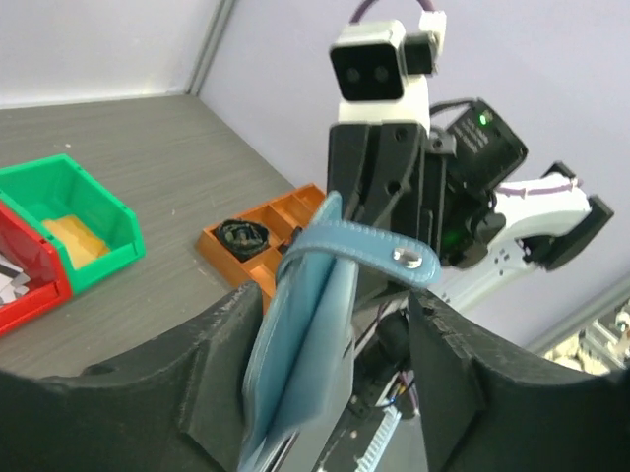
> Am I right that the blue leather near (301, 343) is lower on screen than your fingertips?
yes
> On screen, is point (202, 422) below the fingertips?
yes
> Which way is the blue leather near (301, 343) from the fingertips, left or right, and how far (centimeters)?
1.0 centimetres left
